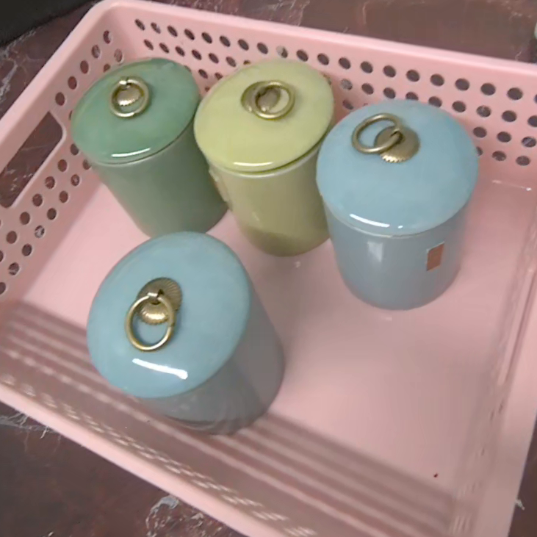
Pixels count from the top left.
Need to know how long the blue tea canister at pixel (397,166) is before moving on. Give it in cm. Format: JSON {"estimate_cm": 10.8}
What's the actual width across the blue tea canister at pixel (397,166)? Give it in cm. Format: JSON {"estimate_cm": 7.2}
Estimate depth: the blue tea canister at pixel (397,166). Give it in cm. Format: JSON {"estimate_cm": 23.7}
